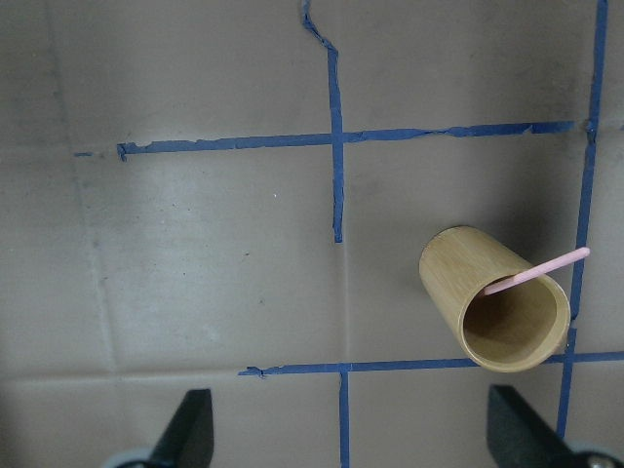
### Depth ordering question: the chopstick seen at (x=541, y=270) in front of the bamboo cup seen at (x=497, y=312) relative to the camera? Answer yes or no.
yes

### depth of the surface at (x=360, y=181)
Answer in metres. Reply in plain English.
The camera is separated from the surface at (x=360, y=181) by 0.43 m.

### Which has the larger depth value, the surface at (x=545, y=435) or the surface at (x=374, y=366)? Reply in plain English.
From the camera's viewpoint, the farther of the surface at (x=545, y=435) and the surface at (x=374, y=366) is the surface at (x=374, y=366).

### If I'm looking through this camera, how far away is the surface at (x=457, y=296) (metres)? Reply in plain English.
The depth of the surface at (x=457, y=296) is 0.34 m.

